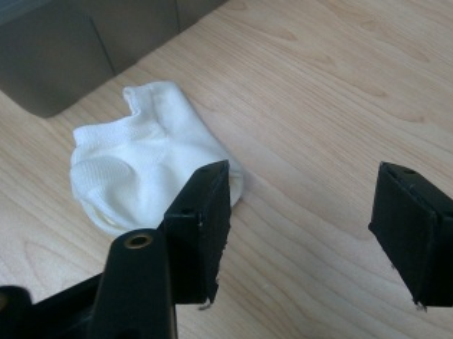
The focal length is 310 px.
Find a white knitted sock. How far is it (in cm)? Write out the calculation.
Position in the image: (138, 154)
Opposite edges: (89, 217), (204, 126)
Size in the image = sqrt((204 - 89)^2 + (217 - 126)^2) = 147 px
True size: about 7.9 cm
Distance = focal length * true size / size in the image = 310 * 7.9 / 147 = 16.7 cm
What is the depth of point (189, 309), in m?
0.162
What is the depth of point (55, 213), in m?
0.173
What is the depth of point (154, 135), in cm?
17.5
